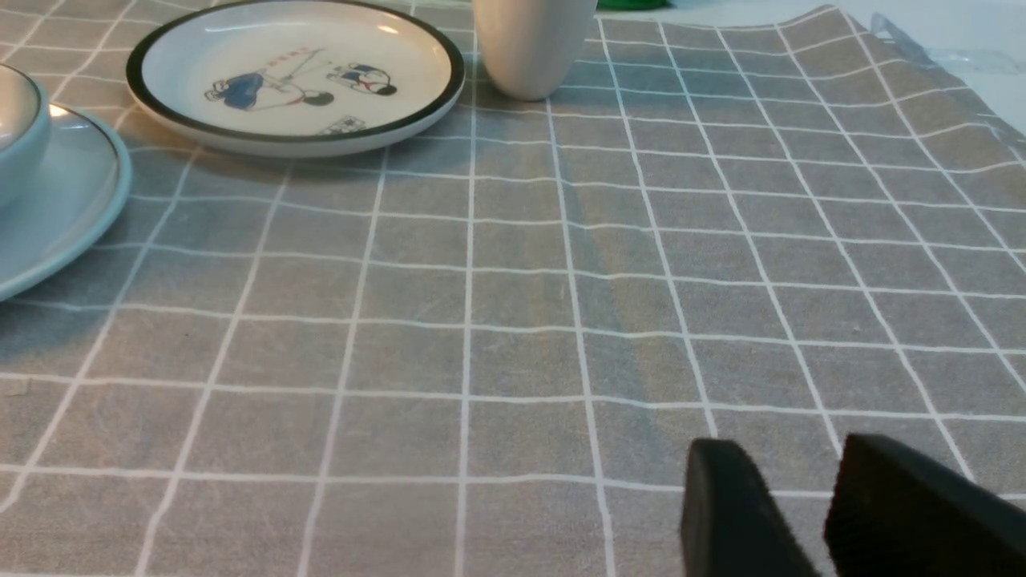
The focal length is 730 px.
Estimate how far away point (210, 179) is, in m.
0.37
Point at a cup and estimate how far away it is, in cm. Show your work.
Pixel: (532, 30)
Edges: (480, 50), (580, 50)
Size in the image = 580 - 480 = 100 px
True size ≈ 6.2 cm
Depth = focal length * true size / size in the image = 730 * 6.2 / 100 = 45.3 cm
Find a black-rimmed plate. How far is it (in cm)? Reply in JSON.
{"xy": [286, 78], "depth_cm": 44.6}
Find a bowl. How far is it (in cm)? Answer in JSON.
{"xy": [22, 94], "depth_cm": 32.7}
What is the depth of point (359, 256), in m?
0.34
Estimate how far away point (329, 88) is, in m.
0.44
